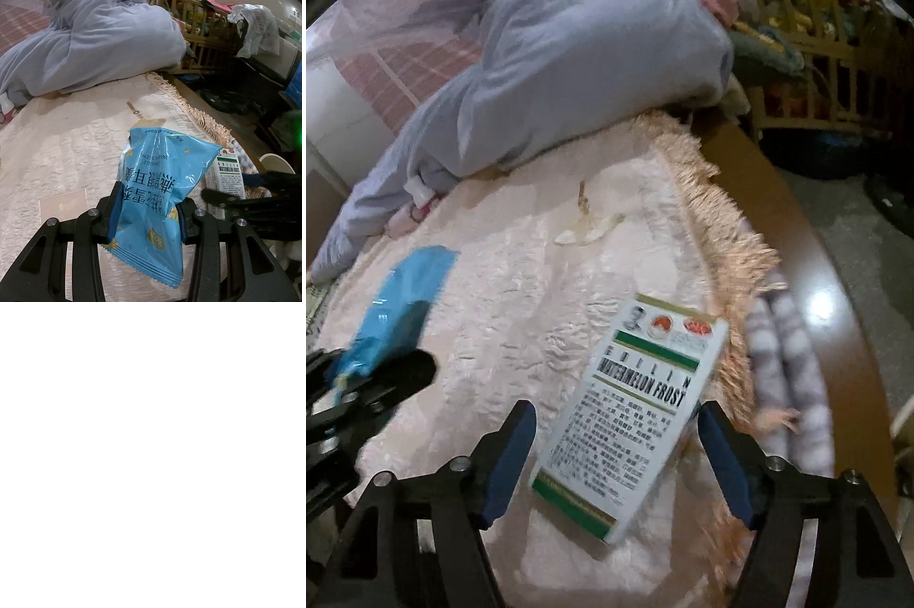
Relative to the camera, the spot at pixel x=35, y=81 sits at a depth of 248 millimetres.
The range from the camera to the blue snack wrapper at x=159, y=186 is 89 millimetres.
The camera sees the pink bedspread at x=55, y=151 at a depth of 243 millimetres.
